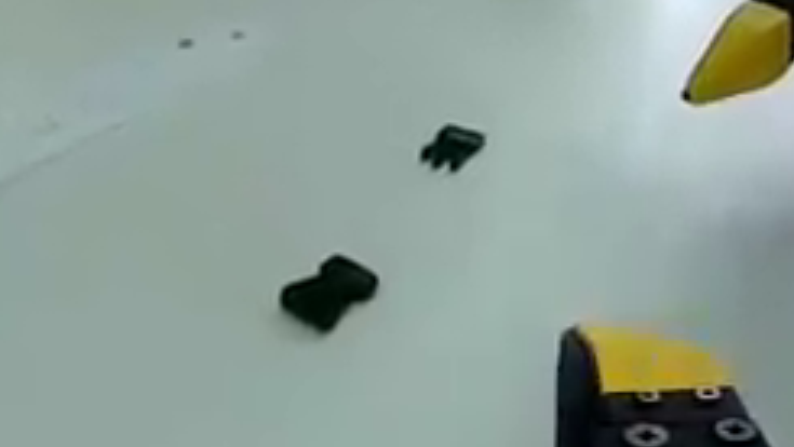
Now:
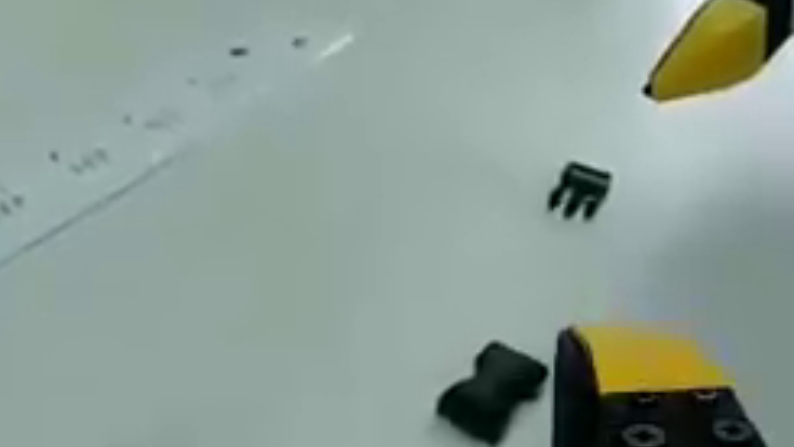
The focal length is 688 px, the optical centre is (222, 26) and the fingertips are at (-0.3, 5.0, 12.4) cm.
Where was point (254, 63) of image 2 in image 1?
[241, 68]
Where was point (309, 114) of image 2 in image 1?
[290, 118]
